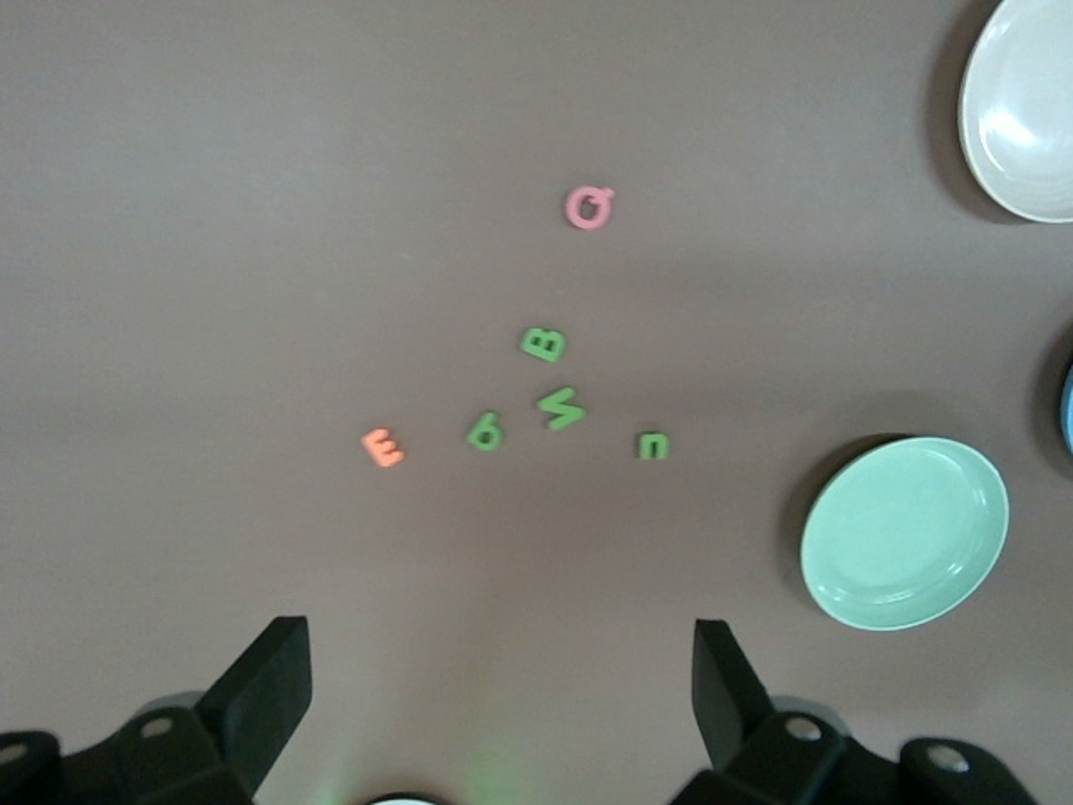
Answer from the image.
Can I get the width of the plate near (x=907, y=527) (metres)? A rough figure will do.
0.20
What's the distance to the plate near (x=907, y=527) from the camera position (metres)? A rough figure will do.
0.62
